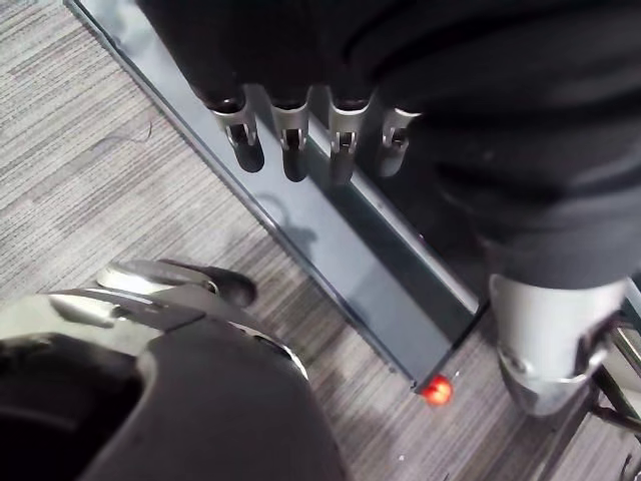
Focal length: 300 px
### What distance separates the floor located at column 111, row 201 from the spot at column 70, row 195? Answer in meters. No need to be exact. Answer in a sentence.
The Euclidean distance from the floor located at column 111, row 201 to the spot at column 70, row 195 measures 0.06 metres.

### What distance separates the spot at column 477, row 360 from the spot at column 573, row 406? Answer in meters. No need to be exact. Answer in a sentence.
The Euclidean distance from the spot at column 477, row 360 to the spot at column 573, row 406 measures 0.30 metres.

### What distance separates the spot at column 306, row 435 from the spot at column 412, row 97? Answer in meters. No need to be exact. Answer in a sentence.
The Euclidean distance from the spot at column 306, row 435 to the spot at column 412, row 97 measures 0.13 metres.

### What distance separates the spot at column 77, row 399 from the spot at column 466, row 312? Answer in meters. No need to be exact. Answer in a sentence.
The Euclidean distance from the spot at column 77, row 399 to the spot at column 466, row 312 measures 0.52 metres.

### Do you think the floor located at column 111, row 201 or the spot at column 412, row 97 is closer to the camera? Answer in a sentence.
From the camera's viewpoint, the closer of the floor located at column 111, row 201 and the spot at column 412, row 97 is the spot at column 412, row 97.

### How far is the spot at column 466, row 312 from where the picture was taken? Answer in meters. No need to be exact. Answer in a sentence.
Along the camera's viewing axis, the spot at column 466, row 312 is 0.51 metres out.

